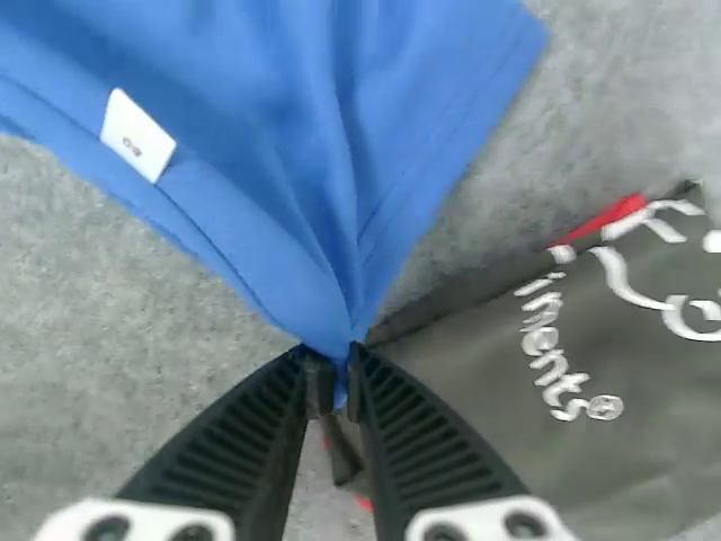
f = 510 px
Estimate depth: the surface at x=640, y=132. In centimeters, please. Reply in plain English.

20.9 cm from the camera.

Need depth of the surface at x=622, y=95 from the camera. In centimeters, please. Reply in plain English.

It's 20.3 cm away.

distance camera the surface at x=616, y=51
In centimeters, please. Reply in plain English.

Estimated at 19.7 cm.

Looking at this photo, what's the depth of the surface at x=525, y=391 in centimeters? Reply in plain English.

I'd say 20.4 cm.

Please give distance of the surface at x=582, y=215 from the surface at x=622, y=95. In centimeters, please. Reply in plain English.

Estimated: 4.9 cm.

